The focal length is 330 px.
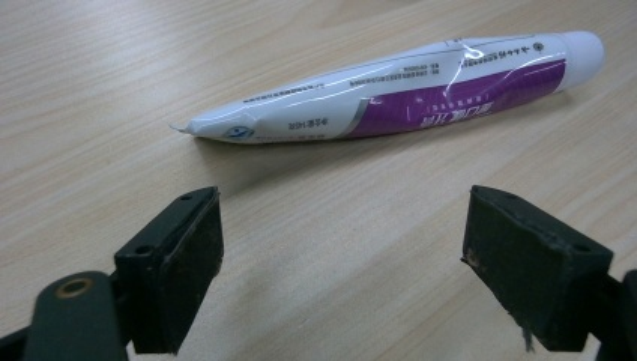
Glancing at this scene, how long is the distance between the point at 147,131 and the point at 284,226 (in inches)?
3.36

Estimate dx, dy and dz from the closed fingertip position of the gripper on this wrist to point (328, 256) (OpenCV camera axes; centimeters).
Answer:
(-0.6, 2.2, 1.3)

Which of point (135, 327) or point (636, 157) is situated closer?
point (135, 327)

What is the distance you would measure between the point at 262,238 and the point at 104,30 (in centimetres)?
17.6

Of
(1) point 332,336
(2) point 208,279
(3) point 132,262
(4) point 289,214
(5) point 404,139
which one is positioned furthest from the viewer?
(5) point 404,139

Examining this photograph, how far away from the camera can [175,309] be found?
6.7 cm

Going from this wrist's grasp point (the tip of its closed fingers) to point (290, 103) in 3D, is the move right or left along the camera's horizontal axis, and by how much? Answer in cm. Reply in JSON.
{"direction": "left", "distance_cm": 2.1}

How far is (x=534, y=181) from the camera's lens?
0.477 feet

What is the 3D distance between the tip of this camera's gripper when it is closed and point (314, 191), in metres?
0.031

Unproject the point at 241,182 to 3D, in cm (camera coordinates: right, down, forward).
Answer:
(-3.4, 0.1, 14.4)

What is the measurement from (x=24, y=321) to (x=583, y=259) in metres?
0.161

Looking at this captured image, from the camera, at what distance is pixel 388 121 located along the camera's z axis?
145mm

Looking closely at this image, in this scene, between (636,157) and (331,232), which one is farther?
(636,157)

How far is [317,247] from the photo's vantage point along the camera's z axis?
129 mm

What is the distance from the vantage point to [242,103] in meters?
0.132

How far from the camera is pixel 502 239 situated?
77 mm

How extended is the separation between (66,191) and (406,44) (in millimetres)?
193

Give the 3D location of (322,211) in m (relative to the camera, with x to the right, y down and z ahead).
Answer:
(0.001, 0.013, 0.137)

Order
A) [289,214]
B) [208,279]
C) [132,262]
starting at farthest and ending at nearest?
[289,214] > [208,279] > [132,262]

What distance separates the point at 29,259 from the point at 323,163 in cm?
12.3

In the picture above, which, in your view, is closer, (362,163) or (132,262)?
(132,262)

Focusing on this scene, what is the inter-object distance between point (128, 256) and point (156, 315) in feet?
0.043

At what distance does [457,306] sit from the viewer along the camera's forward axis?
117mm

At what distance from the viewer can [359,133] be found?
147 millimetres

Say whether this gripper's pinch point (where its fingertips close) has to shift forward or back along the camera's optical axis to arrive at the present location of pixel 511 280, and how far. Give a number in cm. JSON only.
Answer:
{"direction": "back", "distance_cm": 3.9}

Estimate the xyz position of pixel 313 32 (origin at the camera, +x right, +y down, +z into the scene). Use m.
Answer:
(-0.003, -0.092, 0.202)

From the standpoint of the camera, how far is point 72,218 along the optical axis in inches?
5.28
